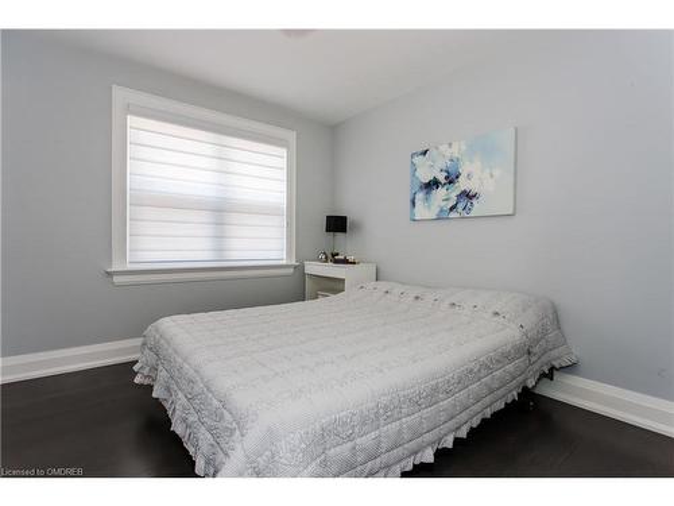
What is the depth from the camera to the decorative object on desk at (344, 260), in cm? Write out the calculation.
Edge pixels: (331, 258), (358, 261)
Actual size across the line of sight ≈ 30.8 cm
Size in pixels = √((358 − 331)² + (261 − 258)²) = 27 px
Focal length ≈ 310 px
Depth = focal length × actual size / size in pixels = 310 × 30.8 / 27 = 353.6 cm
